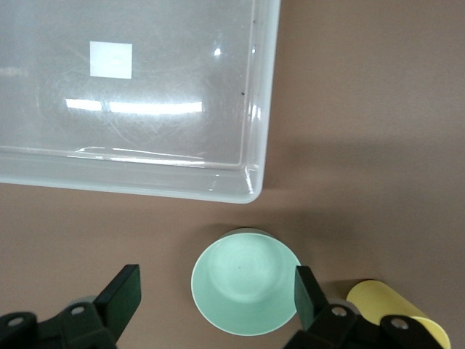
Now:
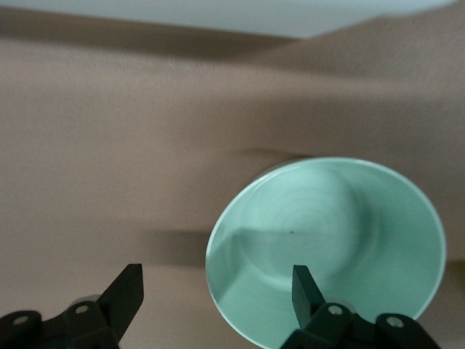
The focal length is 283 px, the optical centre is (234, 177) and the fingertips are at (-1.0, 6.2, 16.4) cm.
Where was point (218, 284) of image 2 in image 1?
[198, 296]
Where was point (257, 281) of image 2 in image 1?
[221, 295]
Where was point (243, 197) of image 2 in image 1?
[211, 248]
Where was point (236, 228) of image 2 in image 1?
[208, 265]
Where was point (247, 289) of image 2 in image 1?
[215, 299]
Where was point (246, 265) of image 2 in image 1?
[214, 286]
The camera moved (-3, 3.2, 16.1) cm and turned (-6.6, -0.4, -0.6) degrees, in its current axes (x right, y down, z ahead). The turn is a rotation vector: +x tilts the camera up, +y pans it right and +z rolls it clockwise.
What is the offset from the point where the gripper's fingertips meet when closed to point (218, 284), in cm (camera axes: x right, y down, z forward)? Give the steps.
In image 1: (198, 296)
Lens distortion: small
Corrected for the turn = (198, 296) rotated by (6.6, 0.4, 0.6) degrees = (200, 259)
Parallax in y = 259 - 284 = -25 px
Pixels from centre = 259 - 177 = 82 px
Depth = (focal length * move down - pixels from centre * move ahead) / parallax = (283 * 3.2 - 82 * 16.1) / (-25) = (905.6 - 1320.2) / (-25) = -414.6 / (-25) = 16.6 cm
Right of the camera = (x - centre x) * depth / focal length = (218 - 234) * 16.6 / 283 = -0.9 cm
Down from the camera = (y - centre y) * depth / focal length = (284 - 177) * 16.6 / 283 = 6.3 cm
From the fingertips = (right, down, depth) - fingertips = (-0.9, 6.3, 16.6) - (-1.0, 6.2, 16.4) = (0.1, 0.1, 0.2) cm
Between the fingers? yes
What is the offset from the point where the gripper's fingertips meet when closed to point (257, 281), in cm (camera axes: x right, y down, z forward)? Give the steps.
In image 1: (221, 295)
Lens distortion: small
Corrected for the turn = (221, 295) rotated by (6.6, 0.4, 0.6) degrees = (222, 258)
Parallax in x = 222 - 257 = -35 px
Pixels from centre = 222 - 234 = -12 px
Depth = (focal length * move right - pixels from centre * move ahead) / parallax = (283 * (-3) - (-12) * 16.1) / (-35) = (-849 - (-193.2)) / (-35) = -655.8 / (-35) = 18.7 cm
Right of the camera = (x - centre x) * depth / focal length = (257 - 234) * 18.7 / 283 = 1.5 cm
Down from the camera = (y - centre y) * depth / focal length = (281 - 177) * 18.7 / 283 = 6.9 cm
From the fingertips = (right, down, depth) - fingertips = (1.5, 6.9, 18.7) - (-1.0, 6.2, 16.4) = (2.5, 0.7, 2.3) cm
Between the fingers? no
